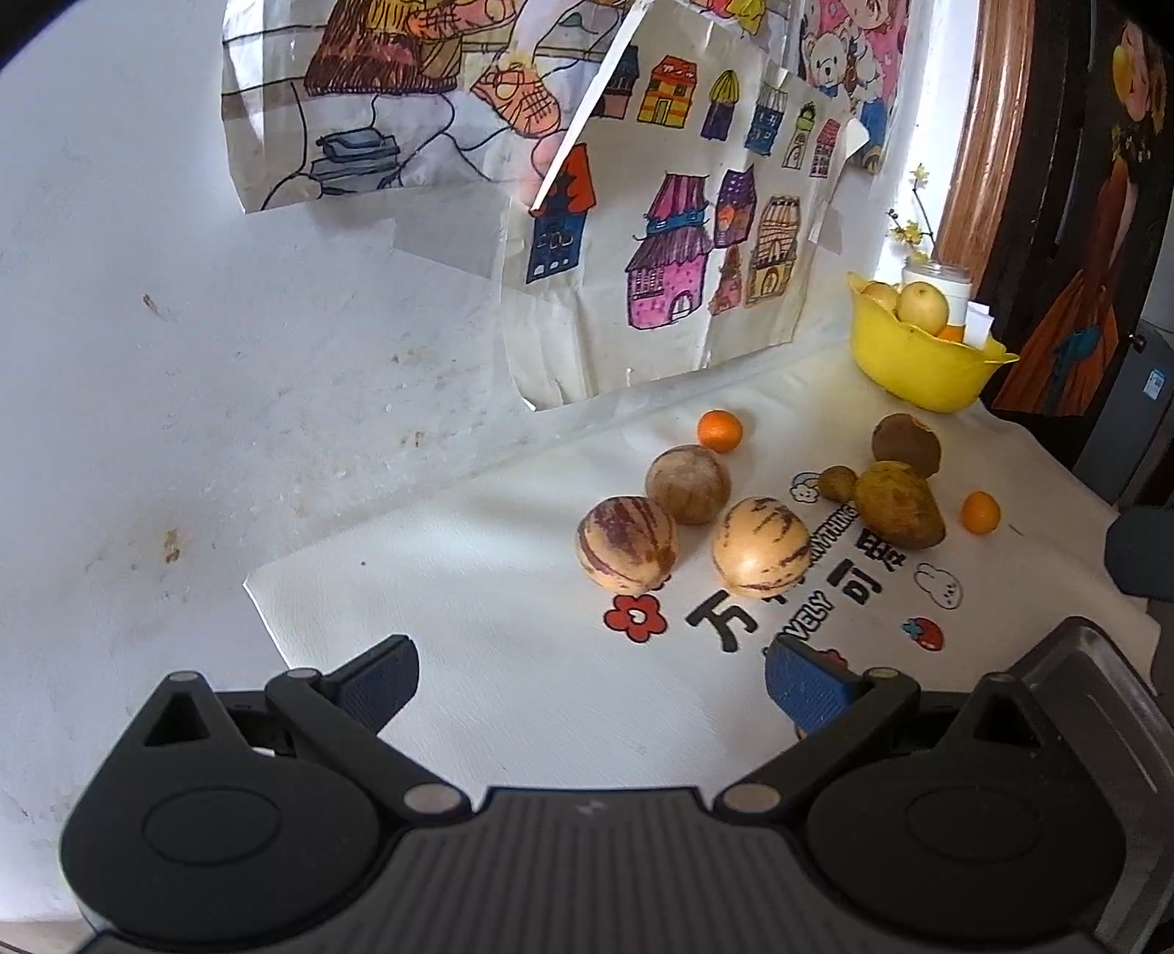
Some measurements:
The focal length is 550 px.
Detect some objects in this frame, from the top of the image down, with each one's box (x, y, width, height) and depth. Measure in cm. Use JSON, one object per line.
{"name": "children's drawing poster", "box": [502, 3, 361, 404], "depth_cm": 32.9}
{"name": "white jar", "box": [903, 257, 68, 70], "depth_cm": 43.7}
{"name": "yellow plastic basket", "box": [848, 273, 170, 140], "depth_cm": 47.1}
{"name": "yellow apple", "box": [862, 281, 36, 31], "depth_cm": 51.0}
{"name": "yellow apple", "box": [896, 282, 53, 53], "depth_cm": 42.6}
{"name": "small orange fruit", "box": [697, 409, 46, 45], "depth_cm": 38.3}
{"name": "small brown kiwi", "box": [872, 413, 69, 65], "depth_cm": 38.4}
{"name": "brown round fruit", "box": [645, 445, 87, 80], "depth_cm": 30.7}
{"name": "brown round fruit", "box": [817, 465, 40, 39], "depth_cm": 35.7}
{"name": "small orange fruit", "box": [961, 491, 41, 44], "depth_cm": 35.1}
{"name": "brown round fruit", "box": [576, 496, 103, 99], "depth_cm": 24.8}
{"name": "brown round fruit", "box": [712, 498, 99, 101], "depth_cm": 25.8}

